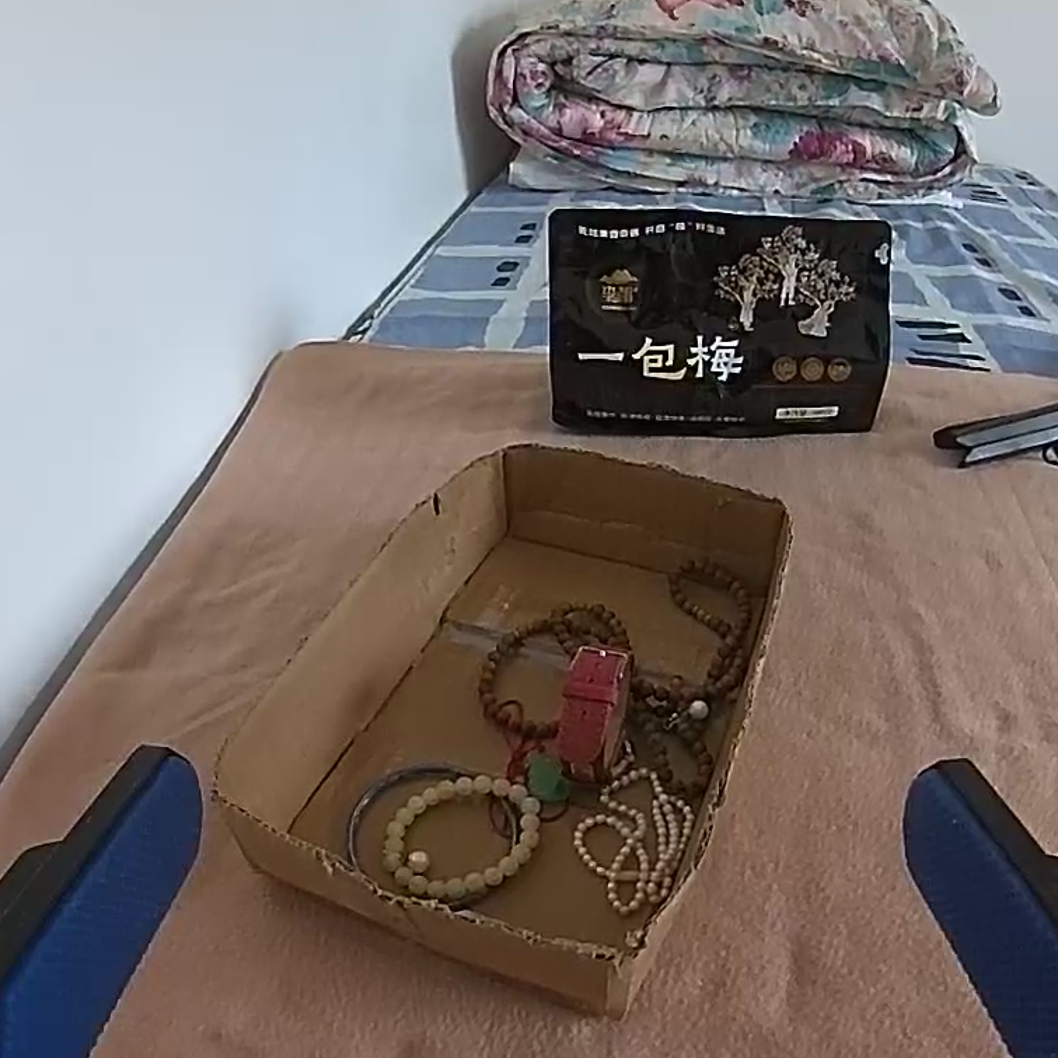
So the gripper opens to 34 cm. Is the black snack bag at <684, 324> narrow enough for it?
Yep.
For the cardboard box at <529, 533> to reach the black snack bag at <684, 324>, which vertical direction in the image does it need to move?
Up.
